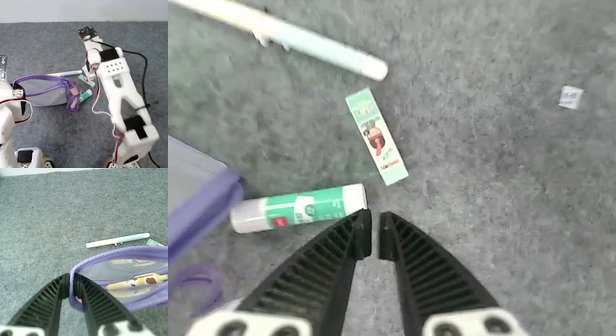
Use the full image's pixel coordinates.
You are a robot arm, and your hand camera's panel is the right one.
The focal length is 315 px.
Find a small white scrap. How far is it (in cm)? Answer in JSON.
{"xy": [569, 96], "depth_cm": 21.4}
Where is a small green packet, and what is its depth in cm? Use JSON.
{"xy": [377, 137], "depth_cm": 19.7}
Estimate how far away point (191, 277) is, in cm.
21.4
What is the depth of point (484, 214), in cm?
22.1
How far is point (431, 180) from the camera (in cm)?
21.5
